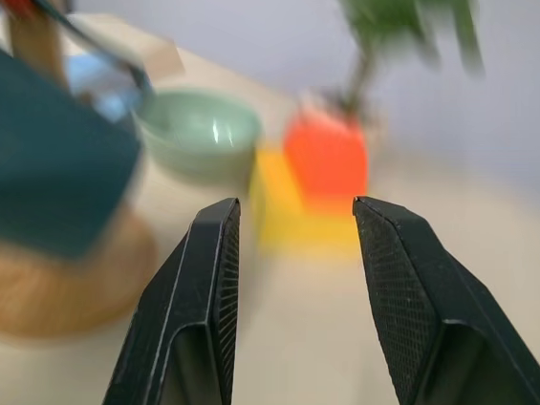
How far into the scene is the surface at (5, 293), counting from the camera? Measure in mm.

236 mm

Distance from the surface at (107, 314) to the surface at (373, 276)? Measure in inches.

8.1 in

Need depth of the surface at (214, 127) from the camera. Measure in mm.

468 mm

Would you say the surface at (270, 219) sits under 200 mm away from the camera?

nope

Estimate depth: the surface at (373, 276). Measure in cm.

8.6 cm

